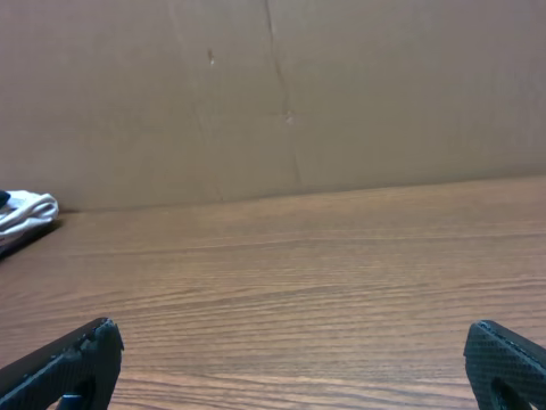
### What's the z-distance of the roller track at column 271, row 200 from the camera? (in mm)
The camera can't see the roller track from here.

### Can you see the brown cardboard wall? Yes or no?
Yes

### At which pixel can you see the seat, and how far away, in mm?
I can't tell, because I don't see any seat.

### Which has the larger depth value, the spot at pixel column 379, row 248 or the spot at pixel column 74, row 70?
The spot at pixel column 74, row 70, by depth.

